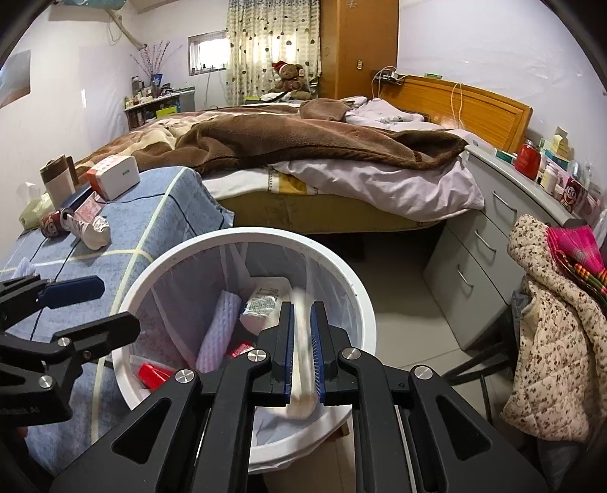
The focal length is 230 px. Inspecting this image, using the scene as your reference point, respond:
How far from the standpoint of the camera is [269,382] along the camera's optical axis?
6.8 cm

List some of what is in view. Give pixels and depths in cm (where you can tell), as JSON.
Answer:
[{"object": "red can", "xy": [55, 223]}, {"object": "cup", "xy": [58, 181]}, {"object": "bed", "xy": [303, 151], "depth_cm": 59.5}, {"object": "blue-covered table", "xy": [151, 213], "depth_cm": 31.0}, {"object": "white bin", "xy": [361, 303], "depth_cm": 18.9}, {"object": "white box", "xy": [113, 181], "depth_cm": 34.8}]

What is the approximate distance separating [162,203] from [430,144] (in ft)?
2.511

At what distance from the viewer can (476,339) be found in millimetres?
550

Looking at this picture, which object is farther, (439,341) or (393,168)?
(439,341)

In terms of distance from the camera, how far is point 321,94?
206.3 cm

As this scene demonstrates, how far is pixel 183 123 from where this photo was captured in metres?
1.080

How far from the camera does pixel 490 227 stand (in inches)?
19.02

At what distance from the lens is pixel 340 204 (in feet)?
2.110

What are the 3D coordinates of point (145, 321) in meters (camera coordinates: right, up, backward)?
(-0.158, -0.072, -0.198)

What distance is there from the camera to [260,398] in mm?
64

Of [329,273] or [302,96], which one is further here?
[302,96]

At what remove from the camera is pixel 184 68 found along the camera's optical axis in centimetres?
179.2

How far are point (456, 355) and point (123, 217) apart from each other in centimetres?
97.3

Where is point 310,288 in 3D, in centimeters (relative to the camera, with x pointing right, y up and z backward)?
(1.5, -4.2, -26.6)

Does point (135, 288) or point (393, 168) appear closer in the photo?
point (135, 288)

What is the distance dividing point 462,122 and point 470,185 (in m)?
0.638

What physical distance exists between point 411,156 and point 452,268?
39.9cm
